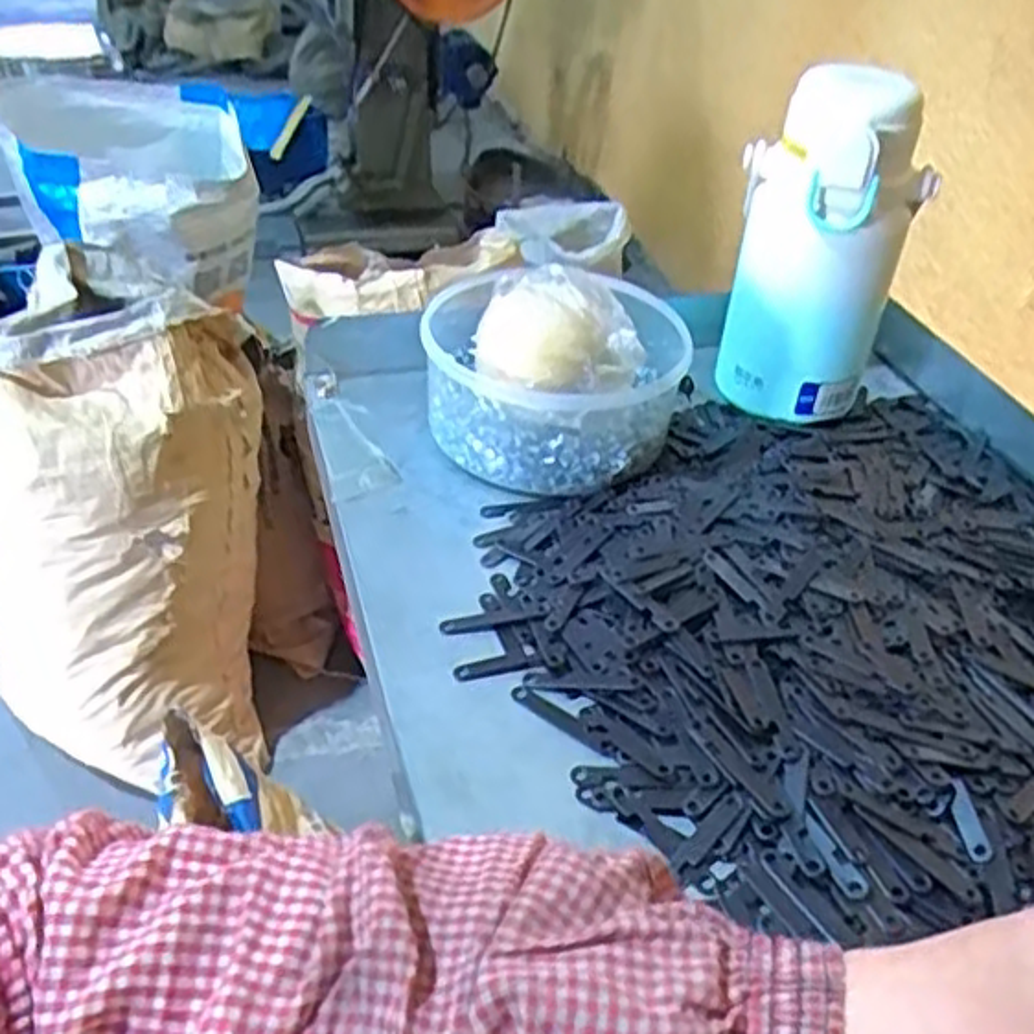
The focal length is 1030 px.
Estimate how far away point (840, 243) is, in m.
0.57
